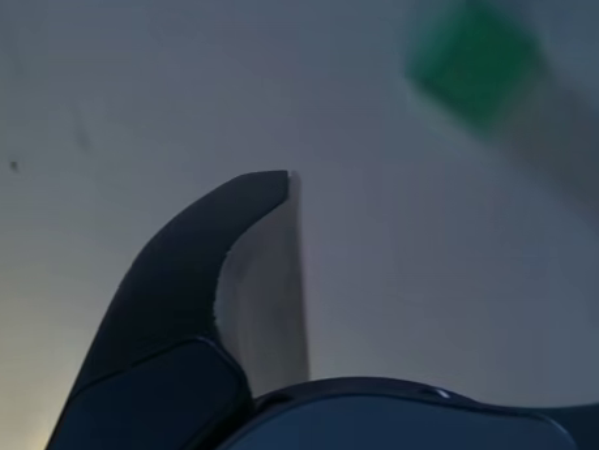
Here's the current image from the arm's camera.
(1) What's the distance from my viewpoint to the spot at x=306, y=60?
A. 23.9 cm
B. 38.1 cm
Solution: A.
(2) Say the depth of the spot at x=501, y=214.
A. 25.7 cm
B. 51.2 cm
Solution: A.
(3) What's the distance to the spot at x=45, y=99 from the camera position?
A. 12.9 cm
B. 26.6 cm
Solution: B.
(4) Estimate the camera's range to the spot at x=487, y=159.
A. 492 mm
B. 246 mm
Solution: B.
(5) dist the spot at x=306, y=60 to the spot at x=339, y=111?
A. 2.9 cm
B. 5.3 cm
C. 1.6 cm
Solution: A.
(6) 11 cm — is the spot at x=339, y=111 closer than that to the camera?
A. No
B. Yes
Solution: A.
